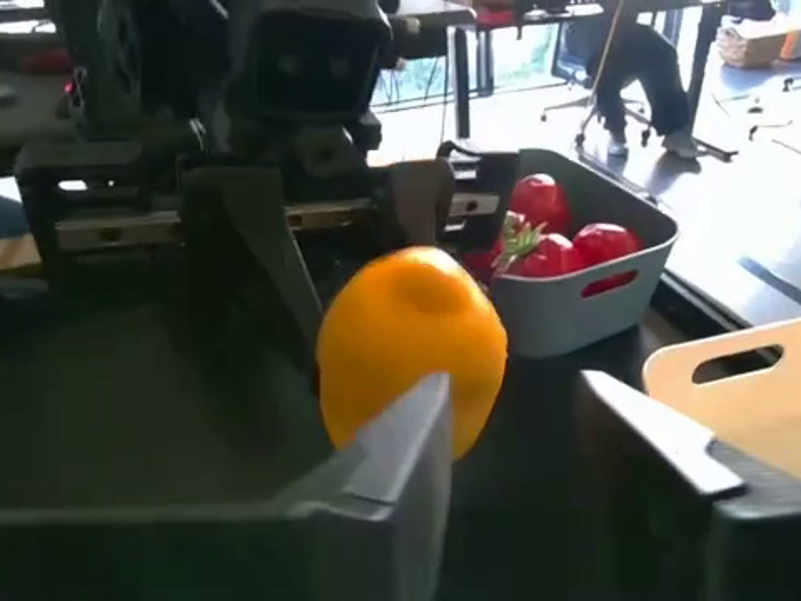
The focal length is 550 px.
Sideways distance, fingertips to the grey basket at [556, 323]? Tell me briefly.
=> Something like 4.3 cm to the right.
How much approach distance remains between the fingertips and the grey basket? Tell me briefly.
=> Something like 23.6 cm.
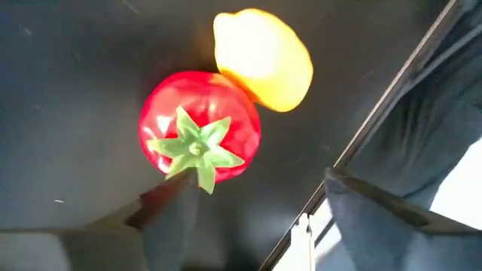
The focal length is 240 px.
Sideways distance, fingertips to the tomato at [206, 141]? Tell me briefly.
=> Something like 2.8 cm to the left.
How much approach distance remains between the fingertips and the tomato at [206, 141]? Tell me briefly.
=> Something like 1.9 cm.
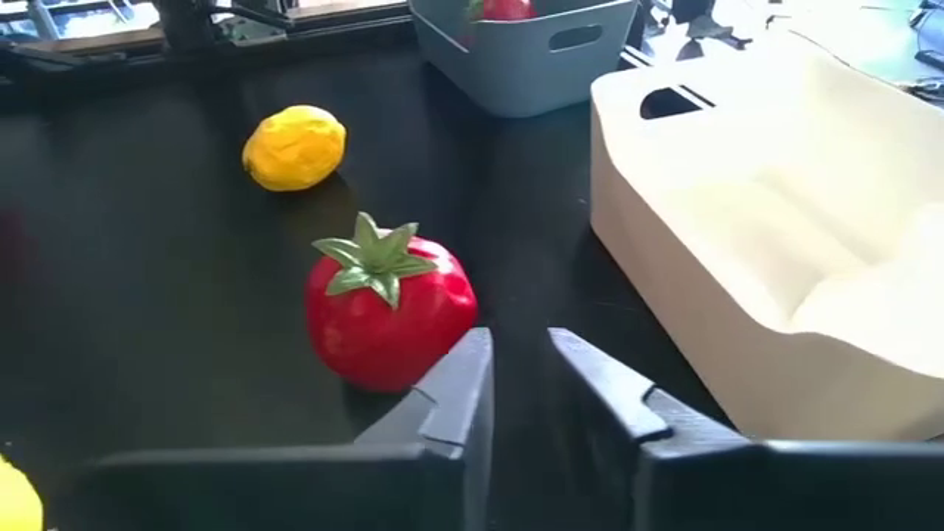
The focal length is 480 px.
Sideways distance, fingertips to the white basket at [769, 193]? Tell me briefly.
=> Something like 16.8 cm to the right.
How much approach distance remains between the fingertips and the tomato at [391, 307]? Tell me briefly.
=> Something like 6.2 cm.
